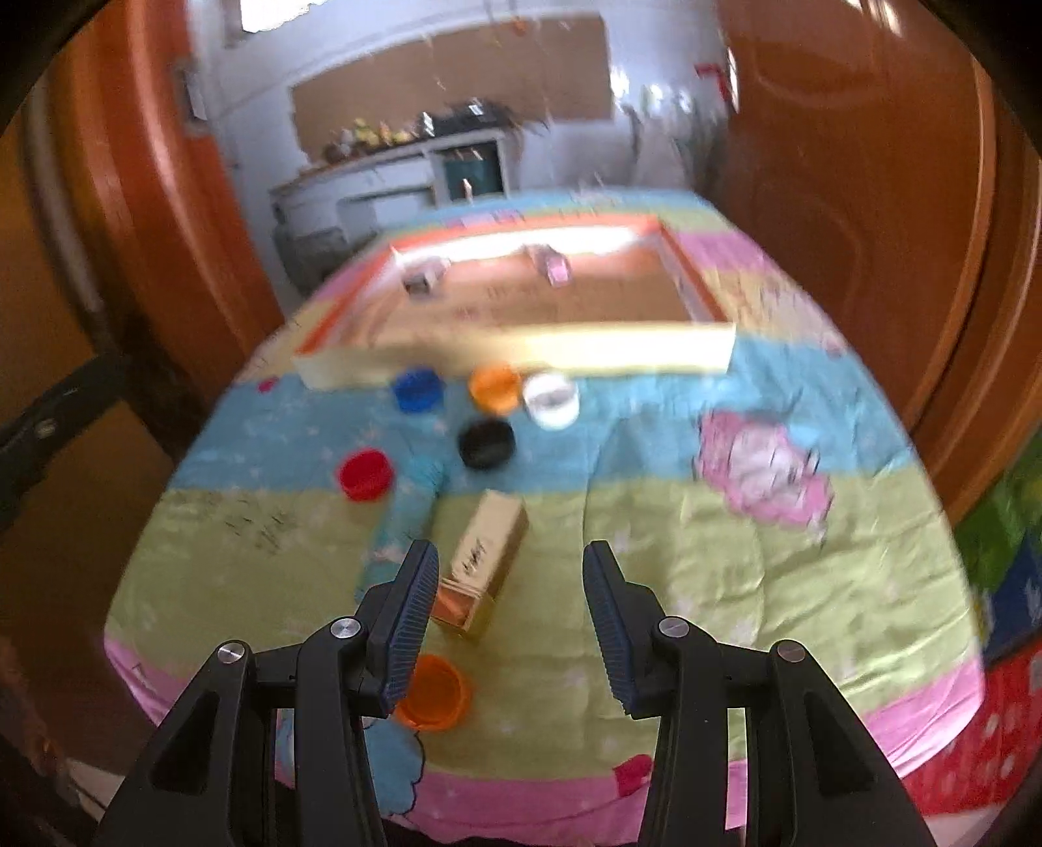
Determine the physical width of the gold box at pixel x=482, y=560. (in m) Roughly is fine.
0.02m or so.

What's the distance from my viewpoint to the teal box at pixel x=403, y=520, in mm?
It's about 179mm away.

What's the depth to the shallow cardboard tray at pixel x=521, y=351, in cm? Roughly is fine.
It's about 24cm away.

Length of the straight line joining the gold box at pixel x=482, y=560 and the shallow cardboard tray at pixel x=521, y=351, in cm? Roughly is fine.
I get 13cm.

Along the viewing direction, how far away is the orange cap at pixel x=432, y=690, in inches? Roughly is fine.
Roughly 5in from the viewpoint.

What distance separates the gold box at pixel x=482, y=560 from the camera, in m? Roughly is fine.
The depth is 0.15m.

